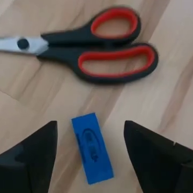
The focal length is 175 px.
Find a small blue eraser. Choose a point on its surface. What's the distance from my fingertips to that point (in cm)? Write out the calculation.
Where the fingertips would meet: pixel (90, 126), depth ≈ 10.9 cm
Small blue eraser: pixel (92, 148), depth ≈ 12.7 cm
Forward = object depth - fingertip depth = 12.7 - 10.9 = 1.8 cm
Right of the fingertips ≈ 0.4 cm
Down from the fingertips ≈ 1.9 cm
Distance = √(forward² + right² + down²) = √(1.8² + 0.4² + 1.9²) = 2.6 cm
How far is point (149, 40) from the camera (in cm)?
15.7
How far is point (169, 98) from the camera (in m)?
0.141
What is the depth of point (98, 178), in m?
0.123
